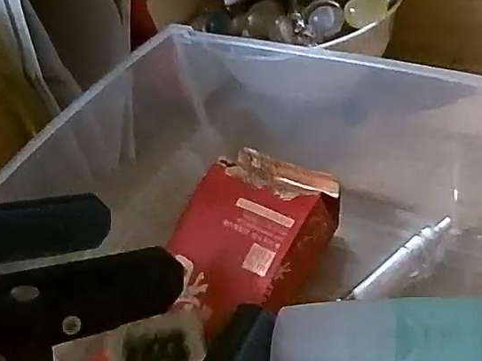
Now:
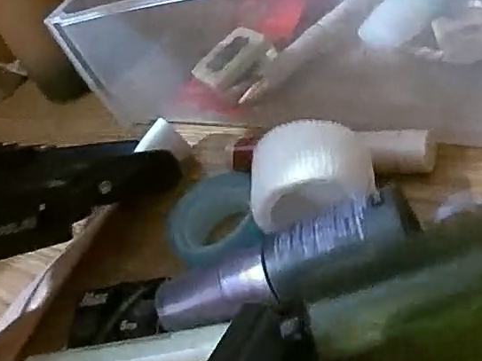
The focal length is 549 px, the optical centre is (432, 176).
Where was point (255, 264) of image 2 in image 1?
out of view
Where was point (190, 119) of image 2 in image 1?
out of view
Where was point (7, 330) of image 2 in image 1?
out of view
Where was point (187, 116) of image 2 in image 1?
out of view
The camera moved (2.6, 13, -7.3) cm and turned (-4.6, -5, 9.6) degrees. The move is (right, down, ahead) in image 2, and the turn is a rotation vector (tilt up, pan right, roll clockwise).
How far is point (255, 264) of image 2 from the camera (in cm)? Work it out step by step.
In image 1: out of view, so can't triangulate
Depth by eye ≈ 15.2 cm
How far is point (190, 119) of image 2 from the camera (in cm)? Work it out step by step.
In image 1: out of view, so can't triangulate
Depth by eye ≈ 24.3 cm
